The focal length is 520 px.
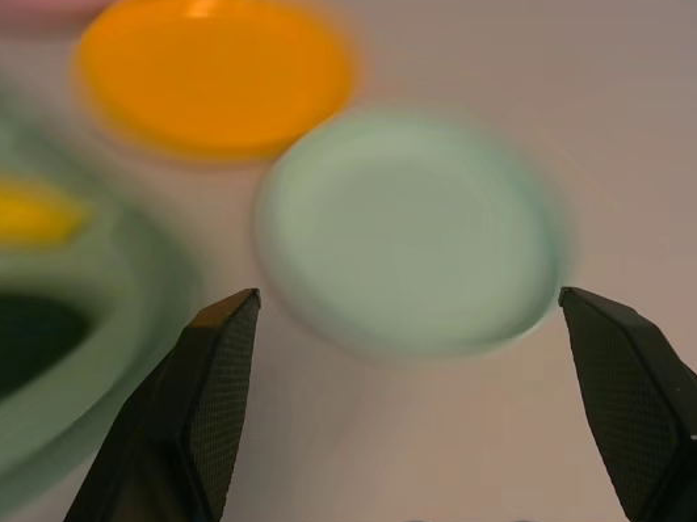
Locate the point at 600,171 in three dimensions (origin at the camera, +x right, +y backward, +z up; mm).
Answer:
(192, -386, 69)

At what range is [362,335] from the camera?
29.6 cm

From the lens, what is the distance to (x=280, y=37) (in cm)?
41.9

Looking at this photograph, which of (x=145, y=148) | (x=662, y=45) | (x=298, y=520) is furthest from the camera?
(x=662, y=45)

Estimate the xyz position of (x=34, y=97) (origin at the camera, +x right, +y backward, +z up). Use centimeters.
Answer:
(-21.5, -36.2, 11.2)

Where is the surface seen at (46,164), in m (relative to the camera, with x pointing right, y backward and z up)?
(-0.190, -0.331, 0.061)

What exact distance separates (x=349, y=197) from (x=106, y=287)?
15.6cm

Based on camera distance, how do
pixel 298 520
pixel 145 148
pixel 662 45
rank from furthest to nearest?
pixel 662 45 > pixel 145 148 > pixel 298 520

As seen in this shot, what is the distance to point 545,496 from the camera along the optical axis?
260mm

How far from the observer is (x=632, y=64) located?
1.523 feet

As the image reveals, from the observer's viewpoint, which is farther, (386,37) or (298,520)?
(386,37)

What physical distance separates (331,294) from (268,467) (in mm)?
103

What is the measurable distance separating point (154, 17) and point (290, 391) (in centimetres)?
31.1

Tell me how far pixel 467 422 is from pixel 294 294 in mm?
122

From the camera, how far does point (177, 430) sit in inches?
3.07

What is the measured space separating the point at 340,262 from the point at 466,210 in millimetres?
97

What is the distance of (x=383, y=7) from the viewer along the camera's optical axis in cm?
46.6

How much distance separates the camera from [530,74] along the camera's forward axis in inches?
17.28

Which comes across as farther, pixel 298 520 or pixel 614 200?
pixel 614 200

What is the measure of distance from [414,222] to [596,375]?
23.9 cm

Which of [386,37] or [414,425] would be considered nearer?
[414,425]

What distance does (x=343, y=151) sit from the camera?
35.5 cm

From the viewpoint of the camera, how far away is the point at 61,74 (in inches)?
14.94
